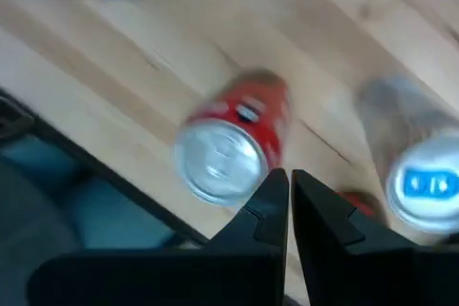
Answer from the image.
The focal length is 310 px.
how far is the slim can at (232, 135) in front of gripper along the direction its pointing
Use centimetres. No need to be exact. 6 centimeters
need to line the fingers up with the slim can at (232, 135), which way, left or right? left
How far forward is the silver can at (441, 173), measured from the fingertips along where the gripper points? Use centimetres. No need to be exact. 3 centimeters
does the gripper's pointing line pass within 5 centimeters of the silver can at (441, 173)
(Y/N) N
